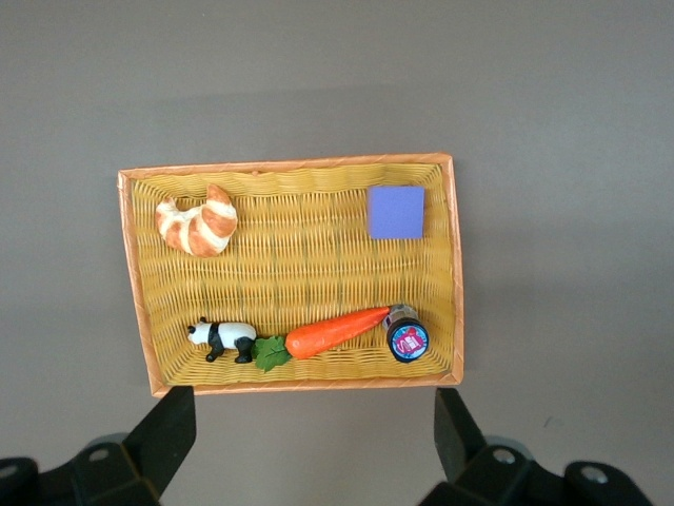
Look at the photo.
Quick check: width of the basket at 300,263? roughly 27.6 cm
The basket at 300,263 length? roughly 39.7 cm
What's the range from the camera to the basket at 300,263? roughly 54.7 cm
